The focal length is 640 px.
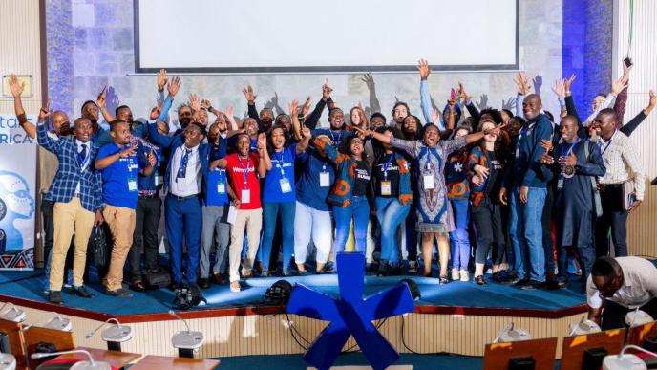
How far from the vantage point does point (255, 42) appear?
695 cm

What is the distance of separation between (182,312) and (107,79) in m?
3.58

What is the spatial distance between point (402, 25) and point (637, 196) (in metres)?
3.07

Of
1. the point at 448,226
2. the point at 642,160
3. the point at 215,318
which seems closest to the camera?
the point at 215,318

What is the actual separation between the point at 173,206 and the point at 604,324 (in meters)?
3.21

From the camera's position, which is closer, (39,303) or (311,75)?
(39,303)

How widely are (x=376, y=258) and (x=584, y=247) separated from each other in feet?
5.85

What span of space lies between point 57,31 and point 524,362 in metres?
5.98

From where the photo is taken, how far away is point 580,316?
441 cm

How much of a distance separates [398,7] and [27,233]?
174 inches

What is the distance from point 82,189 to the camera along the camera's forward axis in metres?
4.79

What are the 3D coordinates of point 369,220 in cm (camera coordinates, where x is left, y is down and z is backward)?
(-37, 32, -586)

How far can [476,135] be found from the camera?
5.14 meters

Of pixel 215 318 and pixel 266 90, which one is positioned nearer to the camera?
pixel 215 318

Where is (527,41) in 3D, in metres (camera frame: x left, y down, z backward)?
(-2.17, -1.56, -7.02)

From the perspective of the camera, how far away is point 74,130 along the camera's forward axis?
480cm

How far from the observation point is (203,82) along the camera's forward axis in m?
6.96

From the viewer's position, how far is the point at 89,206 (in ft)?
15.8

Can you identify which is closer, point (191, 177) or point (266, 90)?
point (191, 177)

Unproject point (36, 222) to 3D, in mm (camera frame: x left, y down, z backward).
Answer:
(2862, 365, -6324)

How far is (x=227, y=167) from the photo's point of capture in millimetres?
5293

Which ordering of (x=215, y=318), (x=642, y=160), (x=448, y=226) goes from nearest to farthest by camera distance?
(x=215, y=318)
(x=448, y=226)
(x=642, y=160)

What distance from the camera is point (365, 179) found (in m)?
5.50
